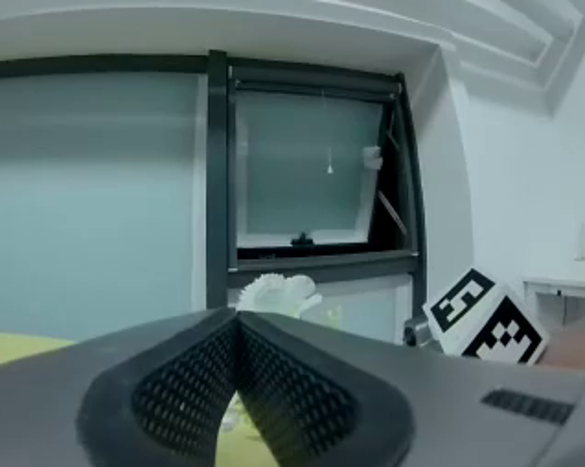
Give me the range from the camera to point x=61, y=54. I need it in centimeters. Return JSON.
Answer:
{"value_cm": 74.1}
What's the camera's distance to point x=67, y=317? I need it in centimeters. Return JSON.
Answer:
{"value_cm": 89.1}
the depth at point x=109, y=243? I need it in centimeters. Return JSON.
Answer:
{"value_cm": 93.6}
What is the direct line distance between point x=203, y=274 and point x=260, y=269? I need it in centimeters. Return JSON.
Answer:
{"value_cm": 22.7}
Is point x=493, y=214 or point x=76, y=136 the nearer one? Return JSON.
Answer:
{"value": "point x=76, y=136"}
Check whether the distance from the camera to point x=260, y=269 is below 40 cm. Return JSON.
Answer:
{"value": false}
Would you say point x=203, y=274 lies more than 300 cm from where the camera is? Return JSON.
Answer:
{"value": false}
